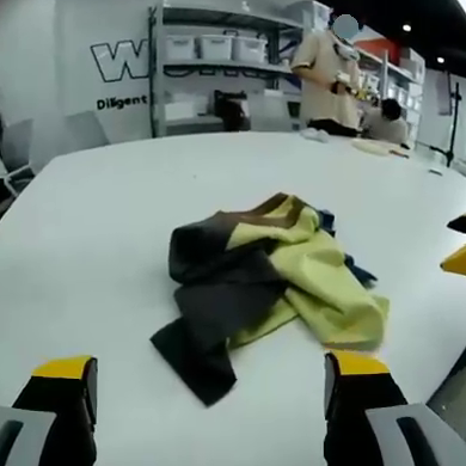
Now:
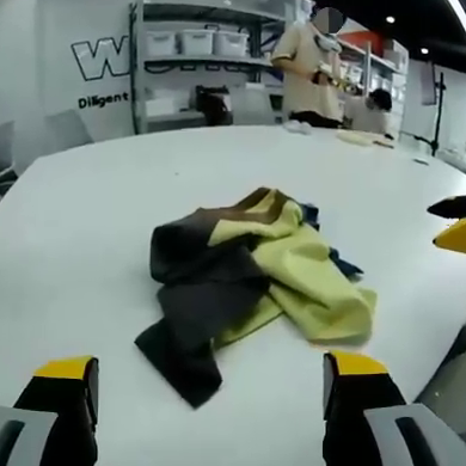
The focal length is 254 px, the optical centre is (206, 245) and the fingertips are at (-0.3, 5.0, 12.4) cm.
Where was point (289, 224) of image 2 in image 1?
[306, 229]
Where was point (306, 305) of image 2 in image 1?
[321, 309]
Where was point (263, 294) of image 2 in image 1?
[279, 297]
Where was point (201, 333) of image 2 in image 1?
[218, 333]
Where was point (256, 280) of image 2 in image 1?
[274, 283]
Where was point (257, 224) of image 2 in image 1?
[275, 228]
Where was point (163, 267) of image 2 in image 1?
[181, 267]
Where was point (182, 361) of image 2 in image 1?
[200, 359]
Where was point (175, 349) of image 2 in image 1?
[194, 348]
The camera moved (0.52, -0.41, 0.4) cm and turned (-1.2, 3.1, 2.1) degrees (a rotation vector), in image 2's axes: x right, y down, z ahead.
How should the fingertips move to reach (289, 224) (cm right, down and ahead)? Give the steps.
In image 1: (306, 229)
Lens distortion: small
Without the rotation = (306, 229) rotated by (1.2, -3.1, -2.1) degrees = (290, 221)
Parallax in y = 221 - 224 = -3 px, too small to triangulate
Depth ≈ 32.4 cm
Right of the camera ≈ 11.1 cm
Down from the camera ≈ -2.8 cm
Offset = (right, down, depth) - fingertips = (11.1, -2.8, 32.4) - (-0.3, 5.0, 12.4) = (11.4, -7.8, 20.0) cm
Between the fingers? no
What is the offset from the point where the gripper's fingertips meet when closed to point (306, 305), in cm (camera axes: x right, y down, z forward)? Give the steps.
In image 1: (321, 309)
Lens distortion: too large to triangulate
Depth ≈ 23.0 cm
Right of the camera ≈ 9.8 cm
Down from the camera ≈ 5.9 cm
Offset = (right, down, depth) - fingertips = (9.8, 5.9, 23.0) - (-0.3, 5.0, 12.4) = (10.1, 0.9, 10.6) cm
Between the fingers? no
